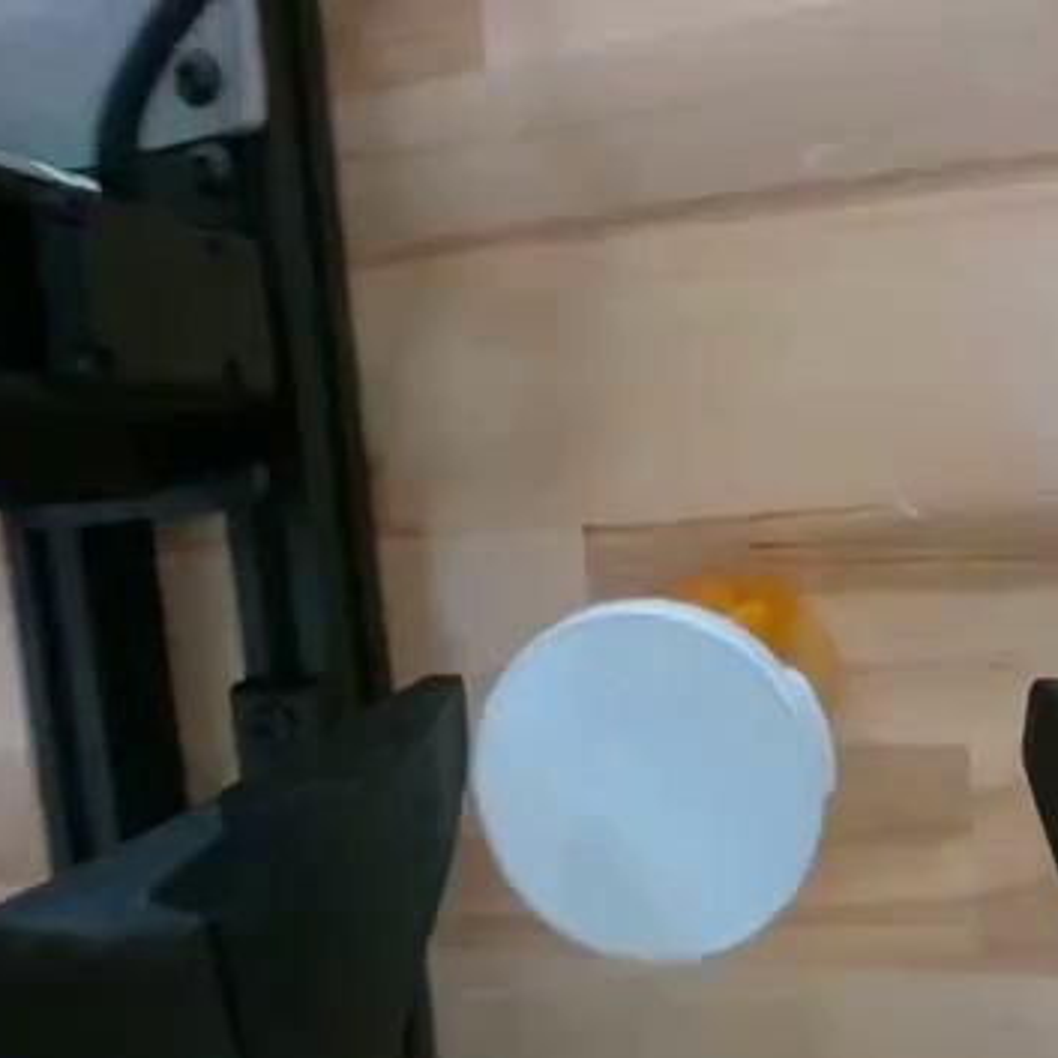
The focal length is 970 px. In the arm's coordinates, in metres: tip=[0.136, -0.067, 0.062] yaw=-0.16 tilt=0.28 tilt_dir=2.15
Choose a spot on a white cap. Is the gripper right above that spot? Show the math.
White cap: pixel (654, 780)
Where the gripper would land: (759, 693)
Gap right in the picture ~ -0.014 m
Gap up in the picture ~ -0.013 m
Picture right, in the arm's axes = (cos(yaw), sin(yaw)) = (cos(-0.16), sin(-0.16)) = (0.987, -0.159)
Picture up, in the arm's axes = (-sin(yaw), cos(yaw)) = (0.159, 0.987)
Move = gap right * picture right + gap up * picture up = -0.014 * (0.987, -0.159) + (-0.013) * (0.159, 0.987) = (-0.016, -0.011) m
Goal = tip + move = (0.136, -0.067) + (-0.016, -0.011) = (0.120, -0.078) m
Distance to move = sqrt((-0.016)**2 + (-0.011)**2) = 0.019 m
Lined up (within 0.02 m)? 0.019 < 0.02, so yes
